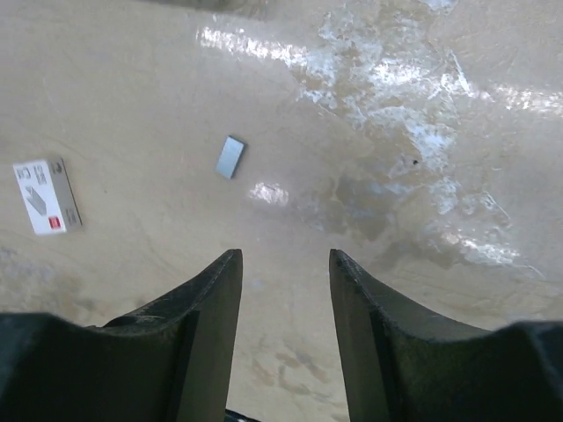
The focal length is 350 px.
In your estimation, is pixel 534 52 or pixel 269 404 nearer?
pixel 534 52

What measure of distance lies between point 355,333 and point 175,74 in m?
0.20

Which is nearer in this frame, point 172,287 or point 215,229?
point 215,229

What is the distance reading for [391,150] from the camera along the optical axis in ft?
0.65

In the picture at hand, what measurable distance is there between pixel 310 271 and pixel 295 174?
0.07 m

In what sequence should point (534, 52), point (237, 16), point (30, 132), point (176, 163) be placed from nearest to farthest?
point (534, 52) < point (237, 16) < point (176, 163) < point (30, 132)

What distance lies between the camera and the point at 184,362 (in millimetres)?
69

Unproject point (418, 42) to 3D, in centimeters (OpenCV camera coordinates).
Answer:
(6.9, -9.2, 18.2)

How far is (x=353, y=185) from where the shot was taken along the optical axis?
21.0 cm

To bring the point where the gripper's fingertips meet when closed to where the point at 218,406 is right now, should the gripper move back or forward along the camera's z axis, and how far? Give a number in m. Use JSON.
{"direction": "back", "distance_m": 0.047}

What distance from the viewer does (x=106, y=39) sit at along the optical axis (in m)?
0.22

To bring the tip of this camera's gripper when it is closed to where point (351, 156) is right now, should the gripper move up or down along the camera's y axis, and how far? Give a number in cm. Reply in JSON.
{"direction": "up", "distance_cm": 5.3}

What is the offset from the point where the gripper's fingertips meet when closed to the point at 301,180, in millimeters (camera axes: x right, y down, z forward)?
(9, -40, 67)

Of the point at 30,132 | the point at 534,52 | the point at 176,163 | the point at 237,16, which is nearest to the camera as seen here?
the point at 534,52

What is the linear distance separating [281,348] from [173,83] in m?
0.20

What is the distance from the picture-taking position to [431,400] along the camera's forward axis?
0.05 meters

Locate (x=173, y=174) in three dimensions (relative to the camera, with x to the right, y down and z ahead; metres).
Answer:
(-0.079, -0.029, 0.237)

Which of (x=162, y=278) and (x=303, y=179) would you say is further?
(x=162, y=278)

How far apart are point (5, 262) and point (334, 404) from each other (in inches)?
11.88

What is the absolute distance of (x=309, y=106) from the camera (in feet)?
0.67

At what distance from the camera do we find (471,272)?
207mm

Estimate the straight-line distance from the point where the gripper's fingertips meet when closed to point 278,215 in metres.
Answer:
0.08

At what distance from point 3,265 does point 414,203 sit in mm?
342

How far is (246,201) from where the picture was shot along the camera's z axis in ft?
0.75

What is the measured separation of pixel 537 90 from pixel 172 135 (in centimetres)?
21.1

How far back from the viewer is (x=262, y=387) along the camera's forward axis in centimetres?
26.8

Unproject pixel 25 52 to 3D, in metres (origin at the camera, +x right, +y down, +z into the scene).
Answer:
(-0.183, -0.115, 0.239)
